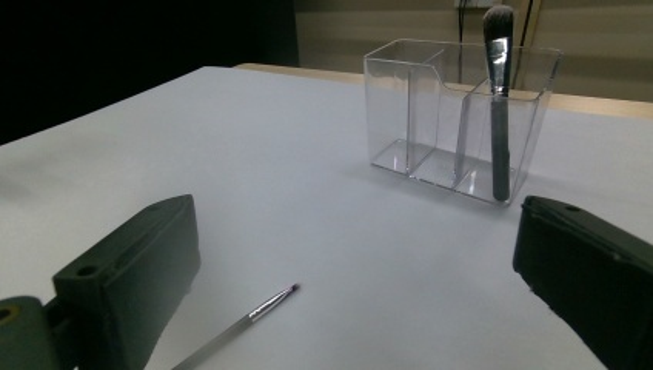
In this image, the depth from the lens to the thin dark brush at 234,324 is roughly 19.5 cm.
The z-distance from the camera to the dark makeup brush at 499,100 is 21.0 cm.
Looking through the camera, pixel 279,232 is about 25.8 cm away.
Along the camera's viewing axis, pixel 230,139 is 39.6 cm out.
